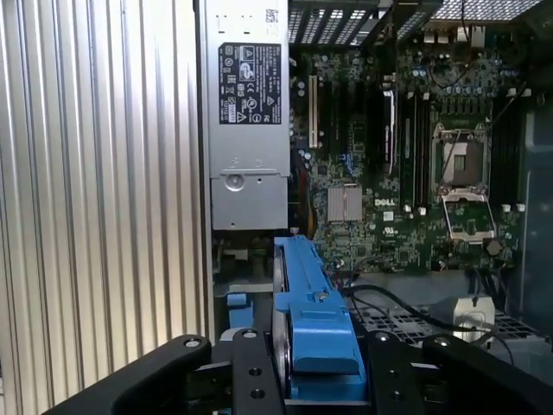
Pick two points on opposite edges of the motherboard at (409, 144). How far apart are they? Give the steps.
True span ≈ 29.0 cm
Endpoints: (409, 42), (409, 271)
Apparent span = 271 - 42 = 229 px
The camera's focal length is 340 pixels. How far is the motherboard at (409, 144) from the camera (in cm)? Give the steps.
Distance = focal length × true span / apparent span = 340 × 29.0 / 229 = 43.1 cm
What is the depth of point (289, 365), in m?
0.103
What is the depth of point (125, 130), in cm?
42.5
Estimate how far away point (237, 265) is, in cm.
33.3
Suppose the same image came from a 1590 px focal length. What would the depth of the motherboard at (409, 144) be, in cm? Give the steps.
Distance = focal length × true span / apparent span = 1590 × 29.0 / 229 = 201.4 cm
